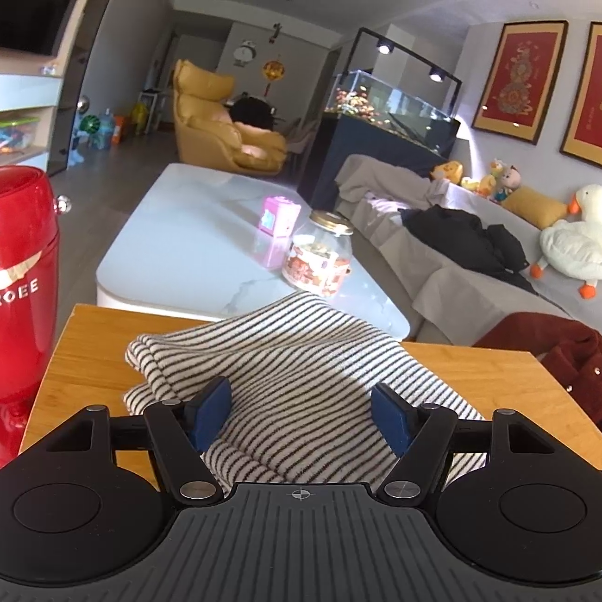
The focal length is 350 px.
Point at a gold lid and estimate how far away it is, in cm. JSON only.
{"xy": [333, 222], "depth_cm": 61.4}
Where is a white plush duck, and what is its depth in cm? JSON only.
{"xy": [585, 249], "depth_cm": 111.9}
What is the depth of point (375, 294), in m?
0.76
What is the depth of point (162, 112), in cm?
483.5
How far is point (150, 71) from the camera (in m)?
4.33
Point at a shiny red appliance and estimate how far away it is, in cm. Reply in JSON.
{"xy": [9, 348], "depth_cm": 34.8}
